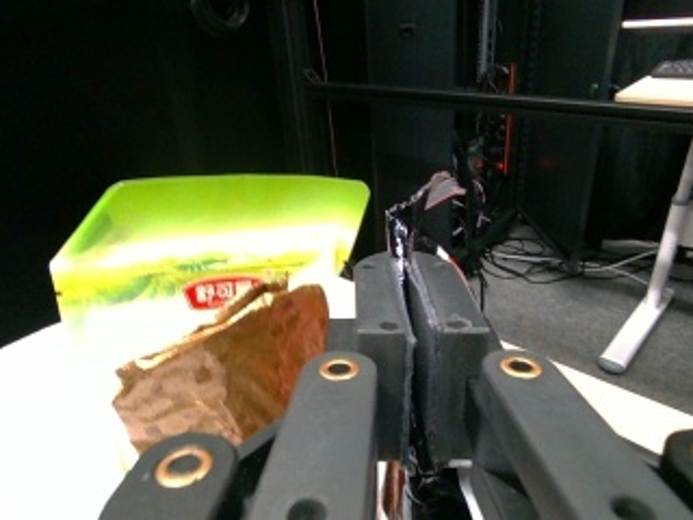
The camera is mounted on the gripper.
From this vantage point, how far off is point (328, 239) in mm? 275 mm.
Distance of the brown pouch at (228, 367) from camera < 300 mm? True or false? True.
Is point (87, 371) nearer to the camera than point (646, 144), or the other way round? Point (87, 371).
